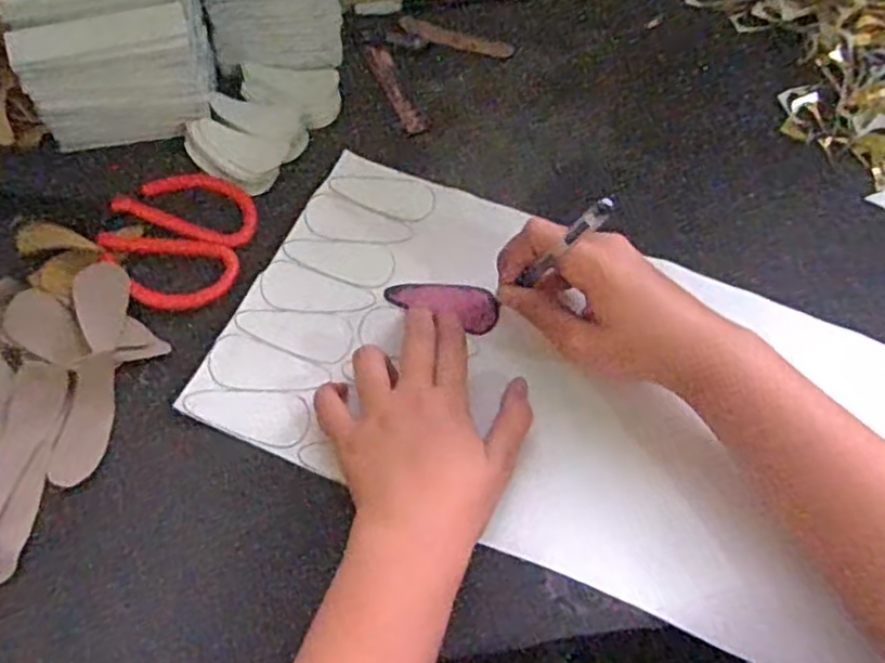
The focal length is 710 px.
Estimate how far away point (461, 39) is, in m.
0.545
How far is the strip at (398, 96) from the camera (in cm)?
52.4
